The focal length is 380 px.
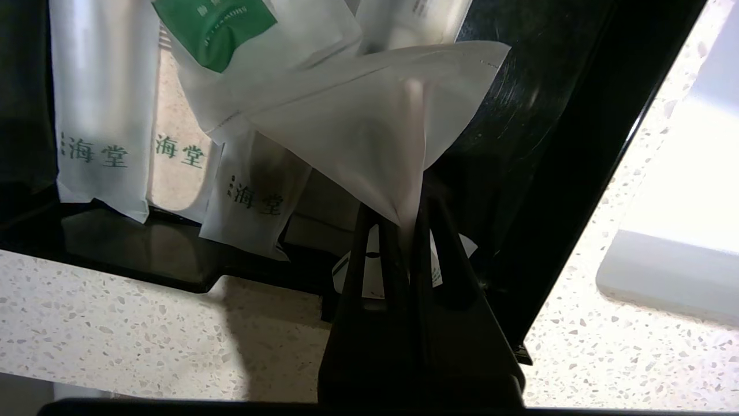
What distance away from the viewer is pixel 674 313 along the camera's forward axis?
19.7 cm

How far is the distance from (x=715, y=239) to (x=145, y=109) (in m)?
0.265

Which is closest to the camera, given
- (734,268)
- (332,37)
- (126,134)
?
(332,37)

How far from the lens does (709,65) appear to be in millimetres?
153

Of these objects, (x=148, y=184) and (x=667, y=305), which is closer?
(x=148, y=184)

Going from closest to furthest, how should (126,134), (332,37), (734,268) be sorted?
(332,37), (126,134), (734,268)

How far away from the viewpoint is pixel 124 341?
0.204 m

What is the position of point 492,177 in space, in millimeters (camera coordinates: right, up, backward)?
(53, 15, -160)

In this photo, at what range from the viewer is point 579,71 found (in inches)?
5.54

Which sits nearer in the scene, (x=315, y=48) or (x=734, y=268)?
(x=315, y=48)

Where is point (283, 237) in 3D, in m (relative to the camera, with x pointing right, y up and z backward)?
(-0.036, -0.011, -0.161)

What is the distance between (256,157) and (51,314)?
157 mm

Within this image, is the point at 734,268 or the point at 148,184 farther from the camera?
the point at 734,268

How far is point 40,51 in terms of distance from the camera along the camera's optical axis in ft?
0.435

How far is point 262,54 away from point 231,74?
0.013 meters

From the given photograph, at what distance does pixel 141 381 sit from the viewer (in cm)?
21.4

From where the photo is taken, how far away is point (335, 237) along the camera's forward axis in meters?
0.161

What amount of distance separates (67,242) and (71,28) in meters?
0.076

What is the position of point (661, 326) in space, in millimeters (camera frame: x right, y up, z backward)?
(156, -61, -197)

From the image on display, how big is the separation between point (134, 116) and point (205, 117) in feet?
0.112

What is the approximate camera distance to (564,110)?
14.7cm

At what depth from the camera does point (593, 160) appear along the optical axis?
0.413ft

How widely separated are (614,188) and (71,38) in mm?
228
